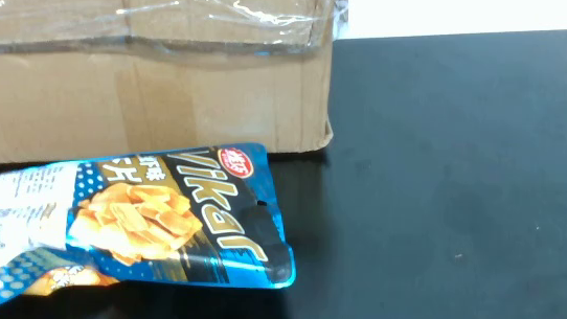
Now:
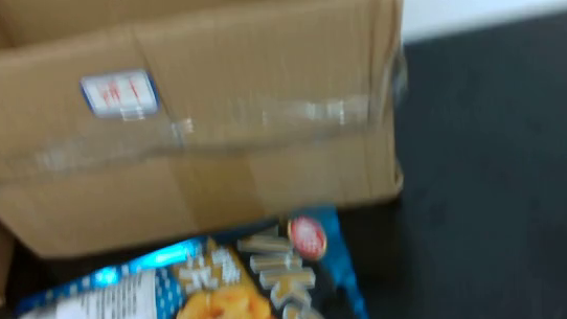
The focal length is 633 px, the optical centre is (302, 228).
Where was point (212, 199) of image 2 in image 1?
[149, 114]
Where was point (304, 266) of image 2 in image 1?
[229, 181]
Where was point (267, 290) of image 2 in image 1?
[189, 188]
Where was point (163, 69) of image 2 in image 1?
out of view
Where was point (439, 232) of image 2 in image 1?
[361, 182]
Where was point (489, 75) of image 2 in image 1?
[420, 77]
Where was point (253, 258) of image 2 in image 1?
[180, 166]
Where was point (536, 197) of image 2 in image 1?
[450, 167]
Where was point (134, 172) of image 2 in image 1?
[76, 64]
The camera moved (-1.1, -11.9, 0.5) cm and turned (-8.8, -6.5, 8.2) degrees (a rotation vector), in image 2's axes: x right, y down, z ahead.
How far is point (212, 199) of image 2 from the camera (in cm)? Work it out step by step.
Same point in image 1: (149, 114)
Lens distortion: small
With the camera's turn undone = (149, 114) rotated by (8.8, 6.5, -8.2) degrees = (197, 33)
Shift in y = 33 - 199 = -166 px
Pixels from centre = 33 - 228 = -195 px
Depth = (focal length * move down - pixels from centre * move ahead) / shift = (633 * (-11.9) - (-195) * 0.5) / (-166) = (-7532.7 - (-97.5)) / (-166) = -7435.2 / (-166) = 44.8 cm
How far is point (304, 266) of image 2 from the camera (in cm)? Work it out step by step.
Same point in image 1: (229, 181)
Lens distortion: small
With the camera's turn undone = (229, 181) rotated by (8.8, 6.5, -8.2) degrees = (287, 88)
Shift in y = 88 - 266 = -178 px
Pixels from centre = 88 - 228 = -140 px
Depth = (focal length * move down - pixels from centre * move ahead) / shift = (633 * (-11.9) - (-140) * 0.5) / (-178) = (-7532.7 - (-70)) / (-178) = -7462.7 / (-178) = 41.9 cm
